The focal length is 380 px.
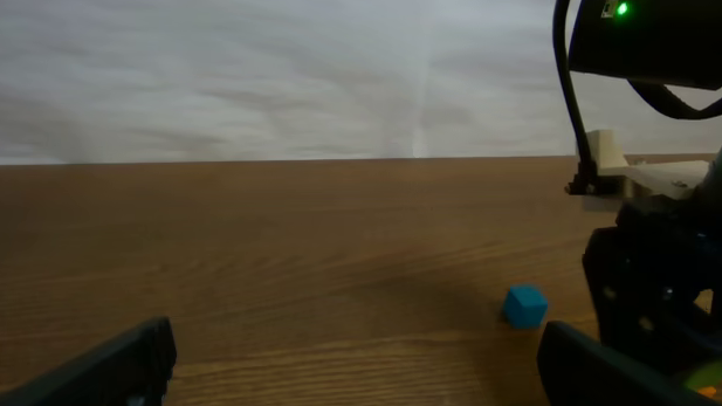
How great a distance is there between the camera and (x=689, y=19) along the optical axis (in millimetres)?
142

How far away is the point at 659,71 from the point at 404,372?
248mm

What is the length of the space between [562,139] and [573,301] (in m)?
0.45

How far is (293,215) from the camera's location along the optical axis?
483mm

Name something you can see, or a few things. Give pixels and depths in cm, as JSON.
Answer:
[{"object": "blue cube", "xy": [524, 307], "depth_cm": 33.5}]

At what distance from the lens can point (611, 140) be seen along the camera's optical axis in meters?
0.24

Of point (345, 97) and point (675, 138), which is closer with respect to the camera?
point (345, 97)

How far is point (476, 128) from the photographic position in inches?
26.87

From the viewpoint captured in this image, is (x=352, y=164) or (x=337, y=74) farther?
(x=352, y=164)

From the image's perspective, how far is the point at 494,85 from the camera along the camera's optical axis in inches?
25.48

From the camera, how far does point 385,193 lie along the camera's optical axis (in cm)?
56.0

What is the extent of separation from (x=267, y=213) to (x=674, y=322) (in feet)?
1.34

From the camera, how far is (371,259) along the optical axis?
0.42m

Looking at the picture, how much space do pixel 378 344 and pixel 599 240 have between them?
0.613 feet

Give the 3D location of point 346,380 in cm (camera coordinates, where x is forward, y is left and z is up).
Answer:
(28.5, 1.1, -13.4)

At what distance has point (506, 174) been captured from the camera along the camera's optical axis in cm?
65.1

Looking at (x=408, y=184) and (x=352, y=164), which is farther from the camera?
(x=352, y=164)

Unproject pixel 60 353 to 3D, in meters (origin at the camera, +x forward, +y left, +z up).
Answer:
(0.283, 0.231, -0.116)
